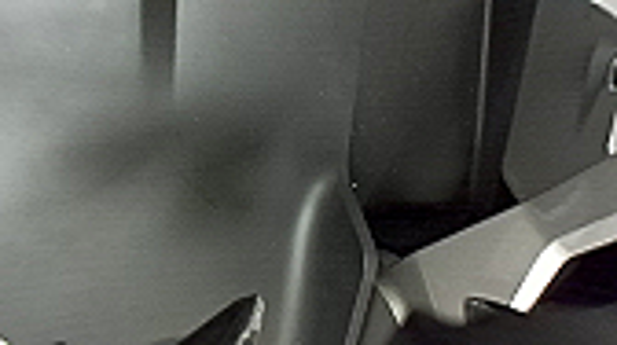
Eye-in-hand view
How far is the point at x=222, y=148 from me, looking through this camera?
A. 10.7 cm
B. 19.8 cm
B
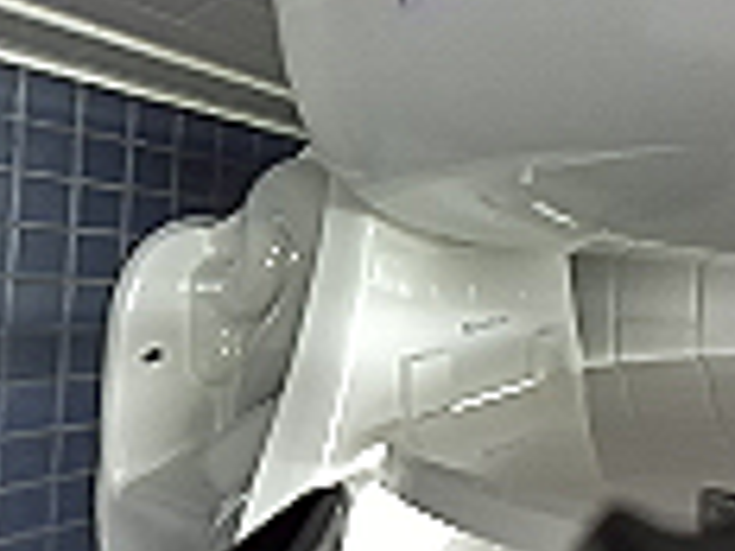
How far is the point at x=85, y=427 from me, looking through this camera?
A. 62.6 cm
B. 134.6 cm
A
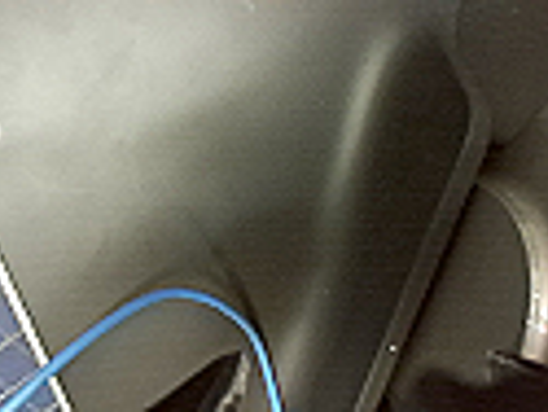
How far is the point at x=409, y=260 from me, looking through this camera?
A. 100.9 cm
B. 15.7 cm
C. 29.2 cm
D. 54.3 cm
B
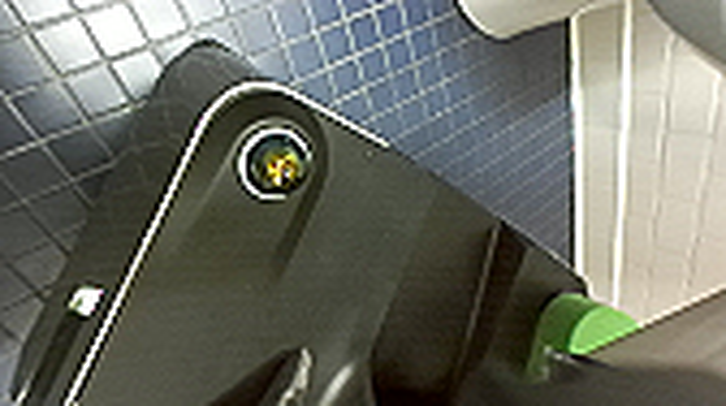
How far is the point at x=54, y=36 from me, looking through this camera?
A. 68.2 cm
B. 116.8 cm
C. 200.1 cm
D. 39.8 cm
D
